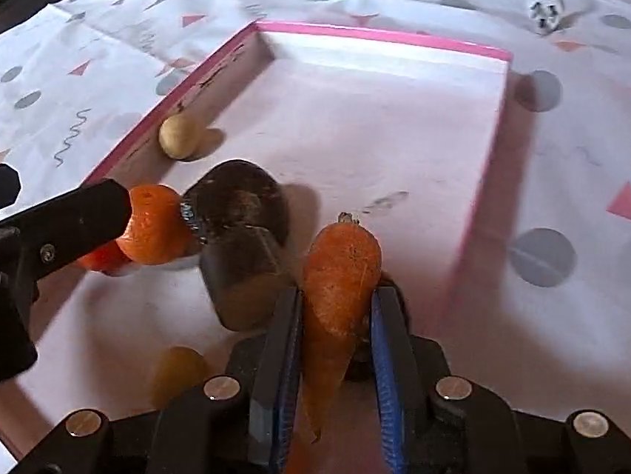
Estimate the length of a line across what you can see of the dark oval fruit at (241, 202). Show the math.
True size ≈ 4.7 cm
Opposite edges: (181, 201), (286, 203)
Apparent size = √((286 - 181)² + (203 - 201)²) = 105 px
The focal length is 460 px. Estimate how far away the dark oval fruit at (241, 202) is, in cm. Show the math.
Depth = focal length × true size / apparent size = 460 × 4.7 / 105 = 20.6 cm
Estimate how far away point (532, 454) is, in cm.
6.4
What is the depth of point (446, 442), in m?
0.07
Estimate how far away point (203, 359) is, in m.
0.15
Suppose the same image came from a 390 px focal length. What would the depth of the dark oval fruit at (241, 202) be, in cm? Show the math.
Depth = focal length × true size / apparent size = 390 × 4.7 / 105 = 17.5 cm
